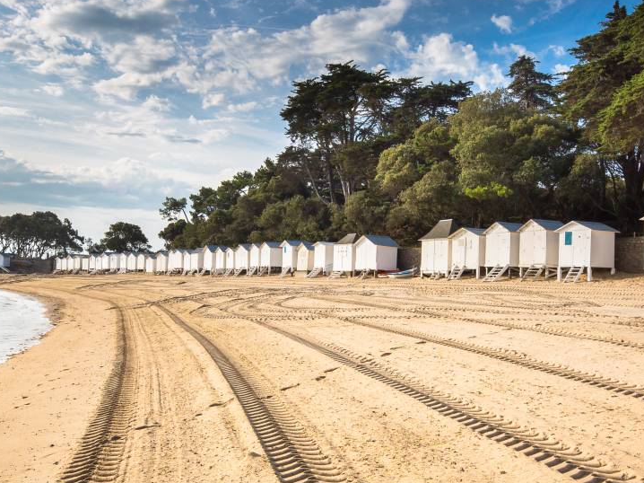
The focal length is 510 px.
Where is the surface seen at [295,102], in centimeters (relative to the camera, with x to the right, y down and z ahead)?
(-278, -1450, 5327)

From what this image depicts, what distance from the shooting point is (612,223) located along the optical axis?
35955 millimetres

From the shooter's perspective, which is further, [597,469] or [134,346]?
[134,346]

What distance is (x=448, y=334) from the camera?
11.5m

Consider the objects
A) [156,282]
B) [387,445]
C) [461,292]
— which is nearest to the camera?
[387,445]

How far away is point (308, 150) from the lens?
58.9m

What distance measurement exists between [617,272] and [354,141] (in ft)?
104

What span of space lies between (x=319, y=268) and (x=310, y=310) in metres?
26.1

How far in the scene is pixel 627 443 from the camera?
4.89 m

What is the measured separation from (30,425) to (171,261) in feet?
226

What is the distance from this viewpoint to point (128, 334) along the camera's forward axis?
14950mm

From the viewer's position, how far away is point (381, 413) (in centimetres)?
615

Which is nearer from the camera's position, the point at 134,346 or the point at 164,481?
the point at 164,481

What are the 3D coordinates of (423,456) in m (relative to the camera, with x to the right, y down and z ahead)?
(0.97, 2.04, 4.84)

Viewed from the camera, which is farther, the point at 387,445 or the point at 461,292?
the point at 461,292

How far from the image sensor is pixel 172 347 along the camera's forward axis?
1176cm

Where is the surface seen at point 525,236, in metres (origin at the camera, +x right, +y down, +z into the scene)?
(11.84, -0.29, 29.85)

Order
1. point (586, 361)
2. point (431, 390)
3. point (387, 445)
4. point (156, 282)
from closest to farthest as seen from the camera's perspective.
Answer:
1. point (387, 445)
2. point (431, 390)
3. point (586, 361)
4. point (156, 282)

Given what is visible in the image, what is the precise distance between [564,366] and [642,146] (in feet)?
96.3

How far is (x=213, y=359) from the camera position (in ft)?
32.2

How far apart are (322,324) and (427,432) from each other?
8.69 meters

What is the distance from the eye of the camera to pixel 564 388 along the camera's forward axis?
685 centimetres

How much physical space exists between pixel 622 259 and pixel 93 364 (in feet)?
90.0
